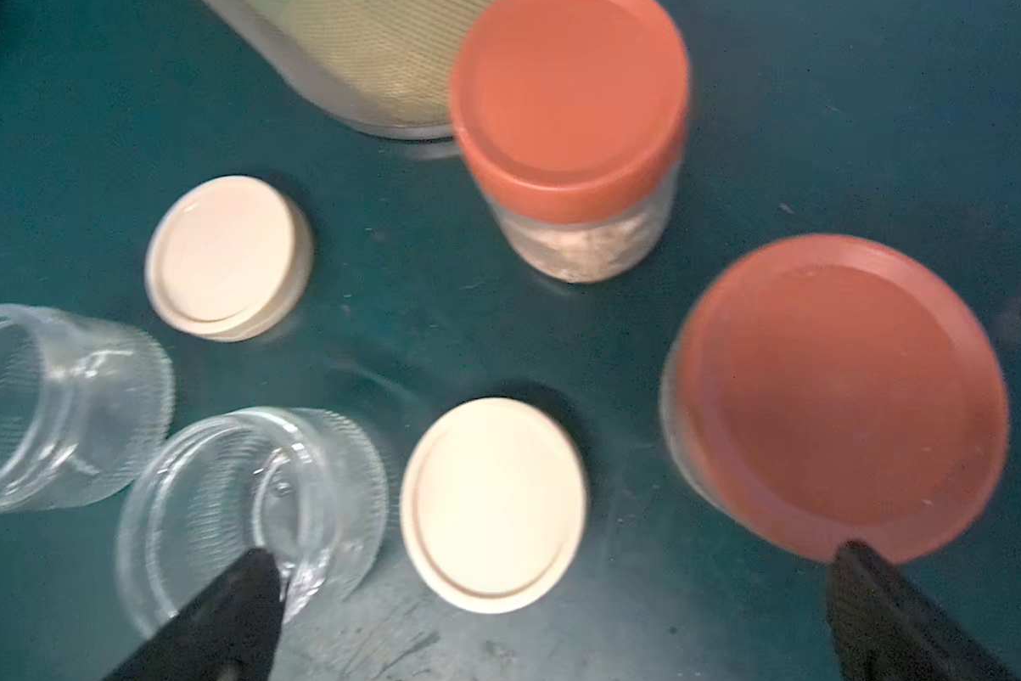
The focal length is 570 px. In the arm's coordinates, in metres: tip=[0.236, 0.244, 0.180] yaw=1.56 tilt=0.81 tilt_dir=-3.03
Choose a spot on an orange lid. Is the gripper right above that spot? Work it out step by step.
Orange lid: at (843, 411)
Spot straight below the gripper: (593, 516)
Error right in the picture ≈ 0.073 m
Error up in the picture ≈ 0.031 m
Picture right, in the arm's axes = (cos(yaw), sin(yaw)) = (cos(1.56), sin(1.56)) = (0.011, 1.000)
Picture up, in the arm's axes = (-sin(yaw), cos(yaw)) = (-1.000, 0.011)
Move = error right × picture right + error up × picture up = 0.073 × (0.011, 1.000) + 0.031 × (-1.000, 0.011) = (-0.030, 0.073) m
Target = tip + move = (0.236, 0.244) + (-0.030, 0.073) = (0.206, 0.317) m
Distance to move = √((-0.030)² + 0.073²) = 0.079 m
Lined up (within 0.02 m)? 0.079 ≥ 0.02, so no
